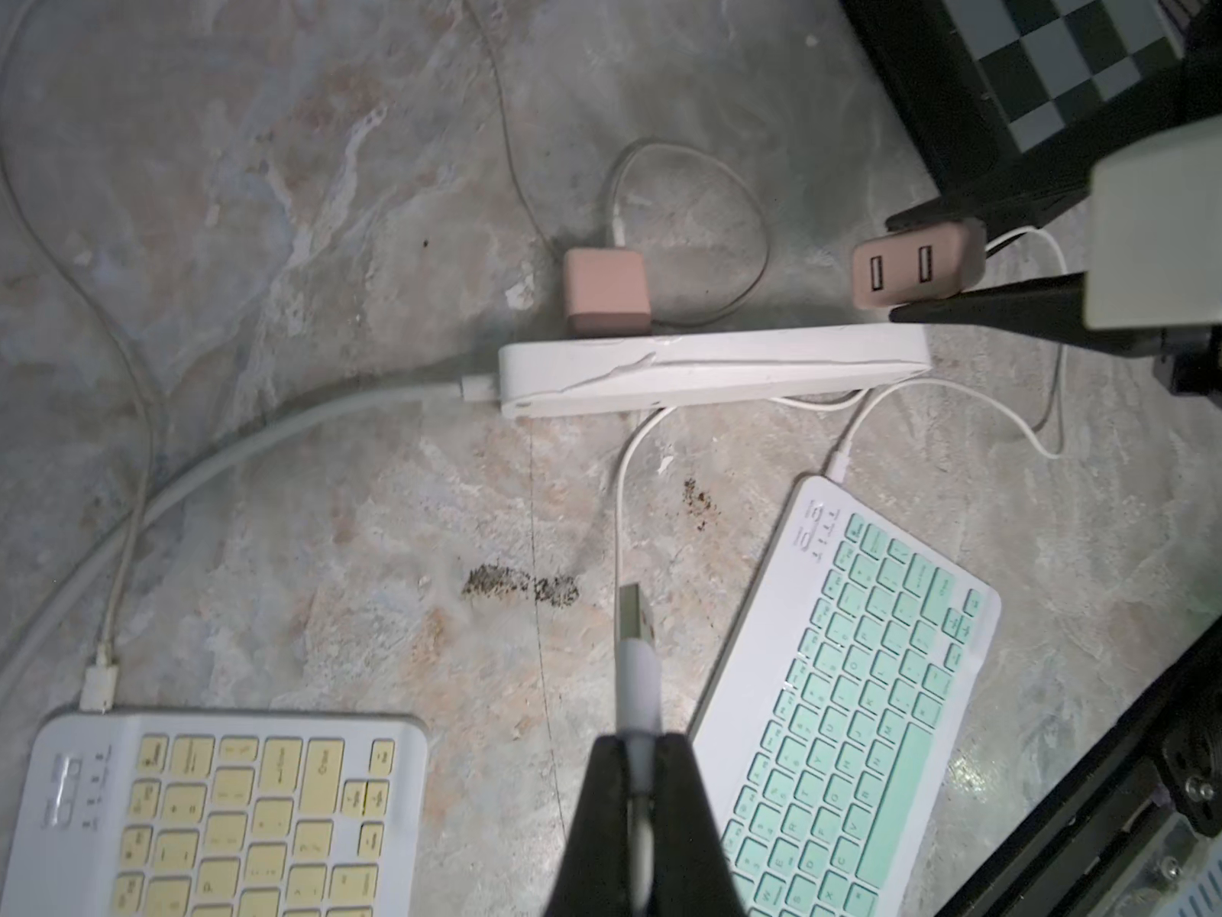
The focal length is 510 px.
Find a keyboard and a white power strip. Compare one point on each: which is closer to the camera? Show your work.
Keyboard: at (860, 641), depth ≈ 29.0 cm
White power strip: at (615, 374), depth ≈ 24.0 cm
Compare the depths: 24.0 < 29.0
Closer: white power strip
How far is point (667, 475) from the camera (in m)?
0.28
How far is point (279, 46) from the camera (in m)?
0.25
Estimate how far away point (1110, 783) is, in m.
0.33
